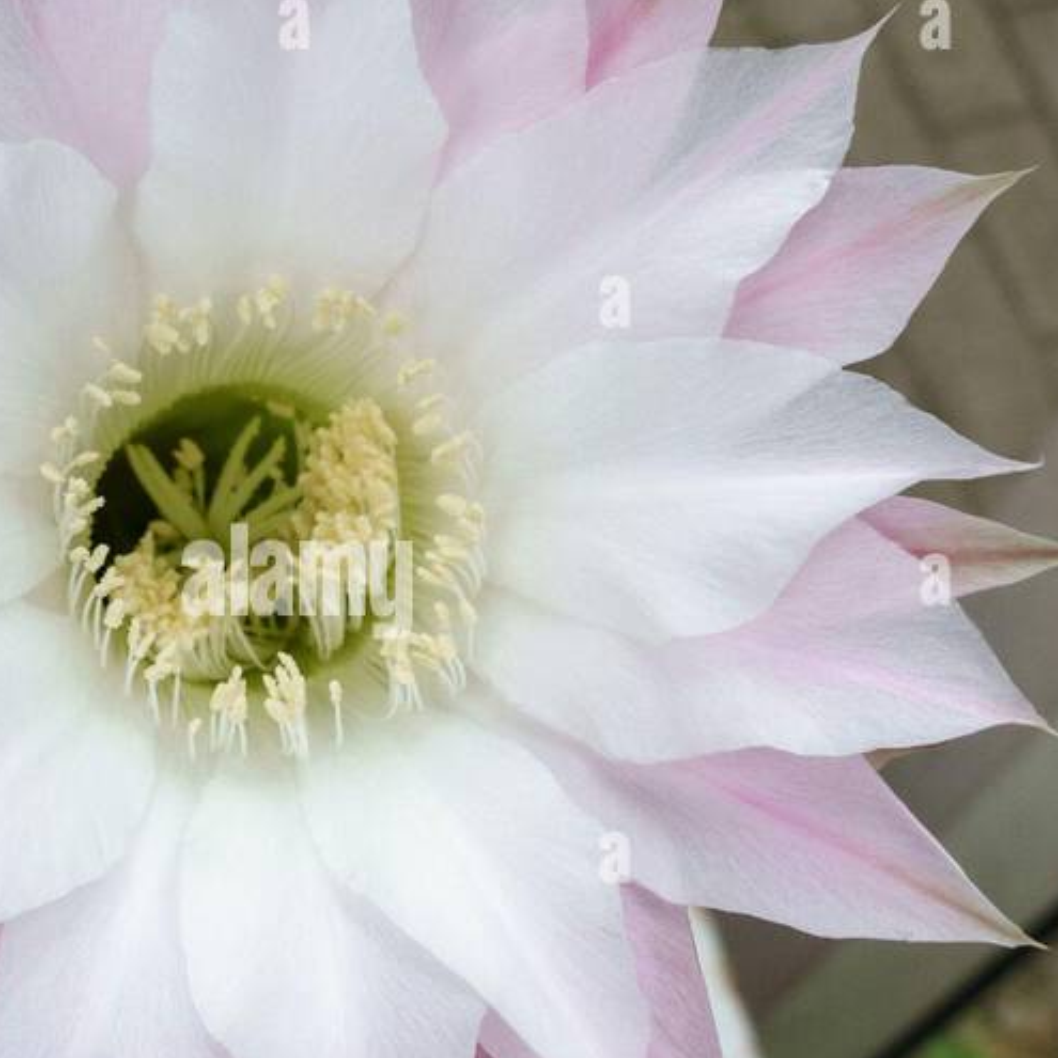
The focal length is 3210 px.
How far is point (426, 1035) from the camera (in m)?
0.225
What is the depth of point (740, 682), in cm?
22.1
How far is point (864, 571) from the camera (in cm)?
22.1
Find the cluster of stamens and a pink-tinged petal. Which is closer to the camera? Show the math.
Cluster of stamens: at (268, 520), depth ≈ 27.0 cm
Pink-tinged petal: at (764, 667), depth ≈ 22.1 cm
Comparison: 22.1 < 27.0
Closer to the camera: pink-tinged petal
